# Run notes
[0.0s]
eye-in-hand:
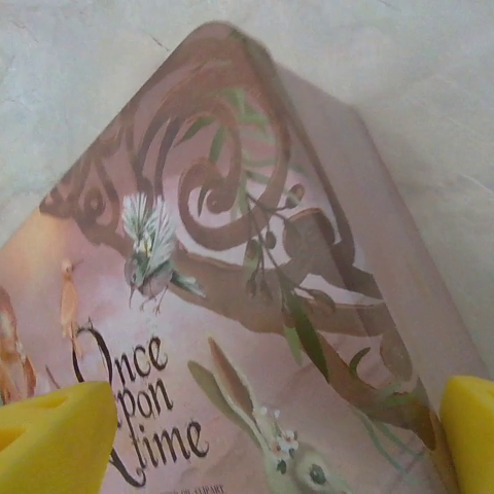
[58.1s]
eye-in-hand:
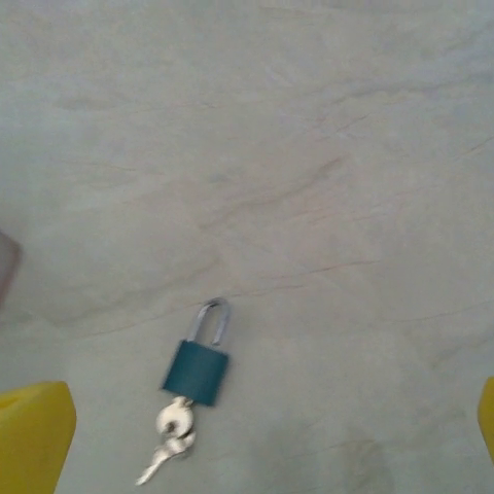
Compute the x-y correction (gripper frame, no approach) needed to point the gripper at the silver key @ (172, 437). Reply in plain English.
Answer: It needs 4.5 cm to the left and 8.3 cm down.
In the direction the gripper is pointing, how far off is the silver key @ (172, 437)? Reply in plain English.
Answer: Close to 5.6 cm.
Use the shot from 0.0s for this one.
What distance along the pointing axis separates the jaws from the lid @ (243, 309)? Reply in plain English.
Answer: The lid @ (243, 309) is 2.0 cm ahead.
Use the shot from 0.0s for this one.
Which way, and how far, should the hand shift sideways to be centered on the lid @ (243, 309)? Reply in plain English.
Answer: It comes to 0.8 cm to the left.
